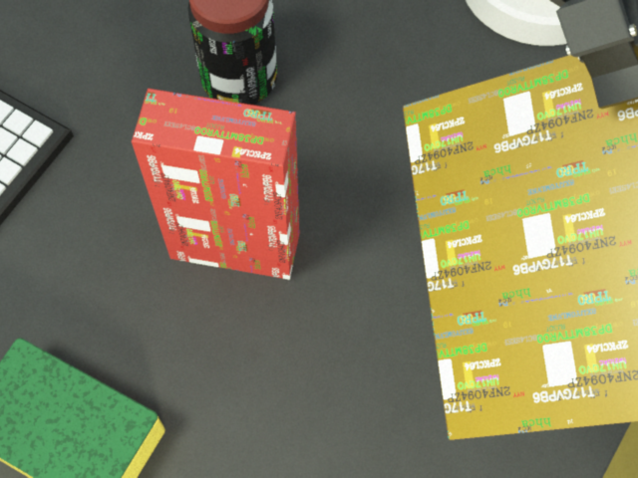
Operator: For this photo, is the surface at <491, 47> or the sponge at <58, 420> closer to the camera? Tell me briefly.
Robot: the sponge at <58, 420>
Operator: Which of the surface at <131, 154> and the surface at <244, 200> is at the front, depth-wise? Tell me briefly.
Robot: the surface at <244, 200>
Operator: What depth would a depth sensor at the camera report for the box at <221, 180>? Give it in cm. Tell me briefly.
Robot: The depth is 59.0 cm.
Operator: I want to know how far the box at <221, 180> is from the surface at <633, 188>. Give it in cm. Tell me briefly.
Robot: Just about 26.0 cm.
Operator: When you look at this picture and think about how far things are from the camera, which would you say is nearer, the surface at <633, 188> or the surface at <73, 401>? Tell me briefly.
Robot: Pretty sure it's the surface at <633, 188>.
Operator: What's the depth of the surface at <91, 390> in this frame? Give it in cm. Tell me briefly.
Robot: 63.8 cm from the camera.
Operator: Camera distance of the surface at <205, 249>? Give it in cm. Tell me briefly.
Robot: Maybe 69.2 cm.
